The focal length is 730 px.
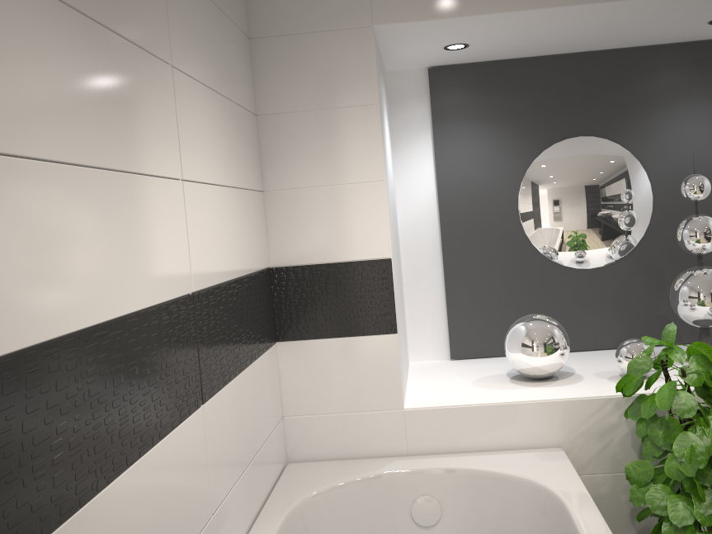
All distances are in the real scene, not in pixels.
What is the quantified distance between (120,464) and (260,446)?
1053mm

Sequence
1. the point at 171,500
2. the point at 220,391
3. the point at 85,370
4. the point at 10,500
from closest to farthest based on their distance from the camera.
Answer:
the point at 10,500, the point at 85,370, the point at 171,500, the point at 220,391

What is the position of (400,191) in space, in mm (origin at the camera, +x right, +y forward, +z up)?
(214, 3487, 364)

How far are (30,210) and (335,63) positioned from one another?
1.71 meters

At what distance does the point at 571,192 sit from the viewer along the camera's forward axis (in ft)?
10.9

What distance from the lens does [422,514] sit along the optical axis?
2540mm

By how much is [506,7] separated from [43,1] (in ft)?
5.88

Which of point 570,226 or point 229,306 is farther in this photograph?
point 570,226

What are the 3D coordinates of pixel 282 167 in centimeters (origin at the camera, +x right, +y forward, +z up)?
(-27, 268, 36)

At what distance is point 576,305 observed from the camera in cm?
342

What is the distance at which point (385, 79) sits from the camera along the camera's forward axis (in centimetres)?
334

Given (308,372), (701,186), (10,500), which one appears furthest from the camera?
(701,186)

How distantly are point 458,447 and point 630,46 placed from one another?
1.99m

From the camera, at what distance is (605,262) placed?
3384 millimetres

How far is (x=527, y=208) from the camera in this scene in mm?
3394

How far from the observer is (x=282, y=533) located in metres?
2.19

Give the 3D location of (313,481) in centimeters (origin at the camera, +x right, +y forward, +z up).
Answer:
(-15, 252, -73)

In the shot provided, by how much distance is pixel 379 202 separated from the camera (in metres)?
2.66

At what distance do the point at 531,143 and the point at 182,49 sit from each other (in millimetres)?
1970

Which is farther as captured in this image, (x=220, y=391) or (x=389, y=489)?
(x=389, y=489)

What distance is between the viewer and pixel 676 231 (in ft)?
10.1

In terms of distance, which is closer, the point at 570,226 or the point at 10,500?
the point at 10,500

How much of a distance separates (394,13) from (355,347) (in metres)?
1.22
